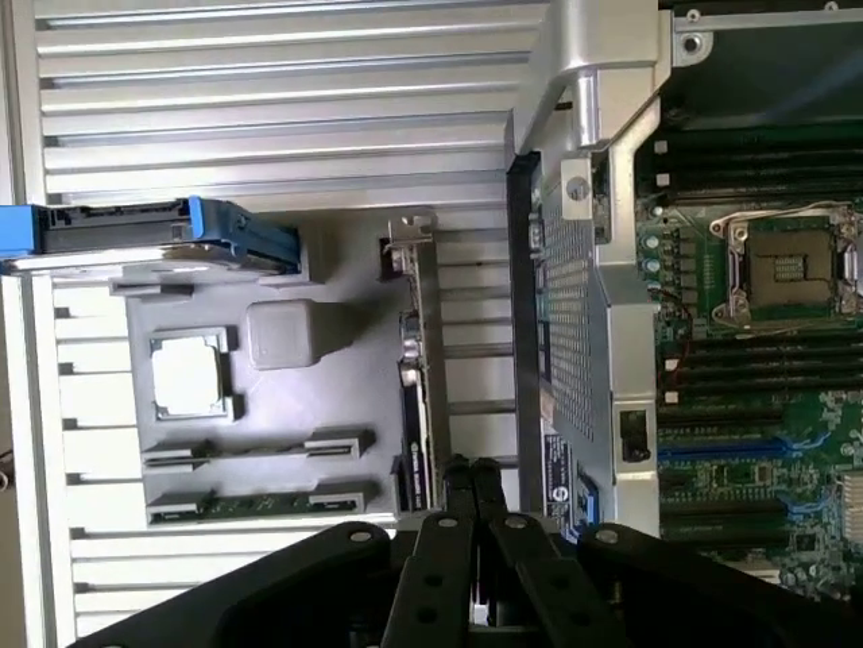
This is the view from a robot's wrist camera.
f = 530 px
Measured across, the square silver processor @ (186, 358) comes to 0.048 meters.
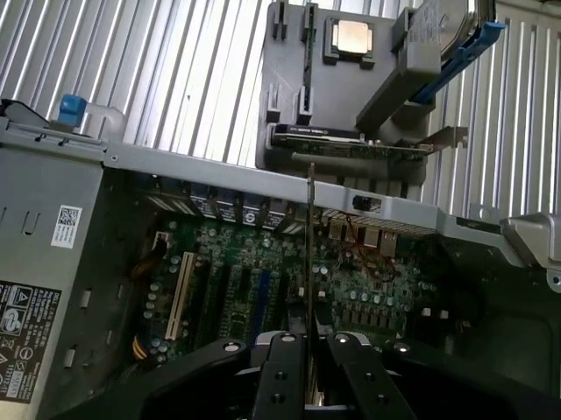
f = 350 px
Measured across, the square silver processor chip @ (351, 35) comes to 0.047 meters.
